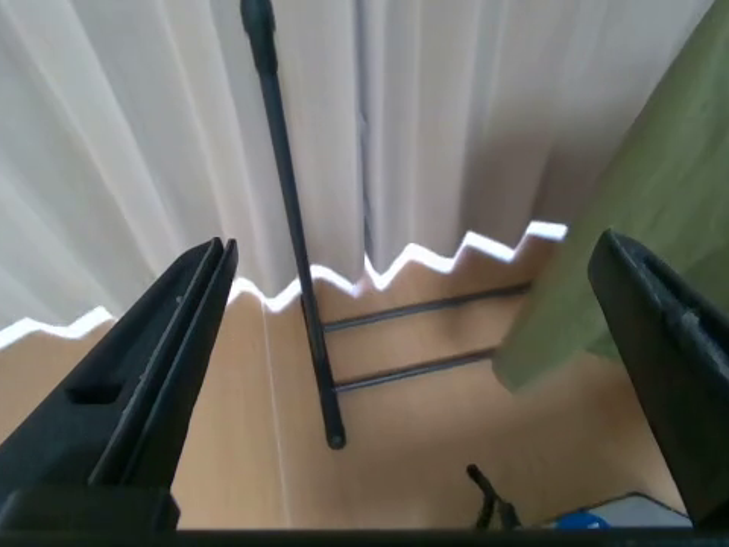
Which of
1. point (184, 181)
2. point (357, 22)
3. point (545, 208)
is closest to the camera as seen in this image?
point (357, 22)

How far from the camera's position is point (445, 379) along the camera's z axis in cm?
117.1

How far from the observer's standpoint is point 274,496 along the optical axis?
1.038 metres

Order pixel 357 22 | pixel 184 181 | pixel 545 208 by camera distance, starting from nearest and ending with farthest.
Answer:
pixel 357 22 → pixel 184 181 → pixel 545 208

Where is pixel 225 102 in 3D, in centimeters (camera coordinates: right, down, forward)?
(-23.7, -29.2, 85.5)

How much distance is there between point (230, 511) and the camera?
40.38 inches

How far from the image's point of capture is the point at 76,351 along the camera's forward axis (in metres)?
1.260

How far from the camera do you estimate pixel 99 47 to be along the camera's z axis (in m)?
0.730

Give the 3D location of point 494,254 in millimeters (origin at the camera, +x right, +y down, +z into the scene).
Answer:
(361, -53, 1380)

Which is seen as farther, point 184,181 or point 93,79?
point 184,181

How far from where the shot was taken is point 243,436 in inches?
43.89

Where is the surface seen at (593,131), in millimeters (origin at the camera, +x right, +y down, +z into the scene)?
(508, -316, 1093)

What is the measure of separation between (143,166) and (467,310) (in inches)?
31.93

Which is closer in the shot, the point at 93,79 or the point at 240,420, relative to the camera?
the point at 93,79

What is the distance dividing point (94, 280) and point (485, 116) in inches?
36.82

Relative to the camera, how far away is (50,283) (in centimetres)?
114.0

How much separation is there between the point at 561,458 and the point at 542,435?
0.058 m

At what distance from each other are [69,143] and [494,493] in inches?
41.48

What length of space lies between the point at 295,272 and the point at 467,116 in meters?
0.583

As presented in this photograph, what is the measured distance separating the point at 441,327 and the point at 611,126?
23.79 inches

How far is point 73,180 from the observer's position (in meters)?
0.953

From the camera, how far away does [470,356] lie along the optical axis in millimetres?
1199
